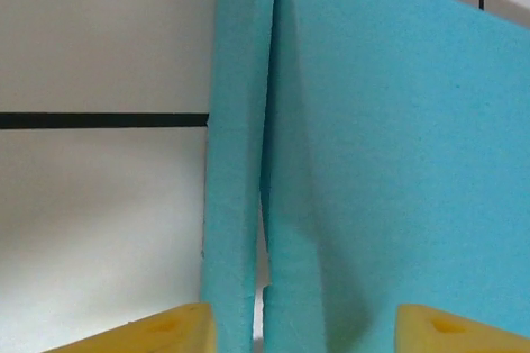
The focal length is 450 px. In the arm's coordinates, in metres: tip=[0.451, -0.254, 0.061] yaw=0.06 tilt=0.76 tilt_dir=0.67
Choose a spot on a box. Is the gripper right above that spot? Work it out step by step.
Box: at (445, 171)
Where the gripper would land: (244, 292)
Error right in the picture ≈ 0.061 m
Error up in the picture ≈ 0.029 m
Picture right, in the arm's axes = (cos(yaw), sin(yaw)) = (cos(0.06), sin(0.06)) = (0.998, 0.060)
Picture up, in the arm's axes = (-sin(yaw), cos(yaw)) = (-0.060, 0.998)
Move = error right × picture right + error up × picture up = 0.061 × (0.998, 0.060) + 0.029 × (-0.060, 0.998) = (0.059, 0.033) m
Target = tip + move = (0.451, -0.254) + (0.059, 0.033) = (0.510, -0.221) m
Length of the move = √(0.059² + 0.033²) = 0.068 m
Lined up (within 0.02 m)? 0.068 ≥ 0.02, so no
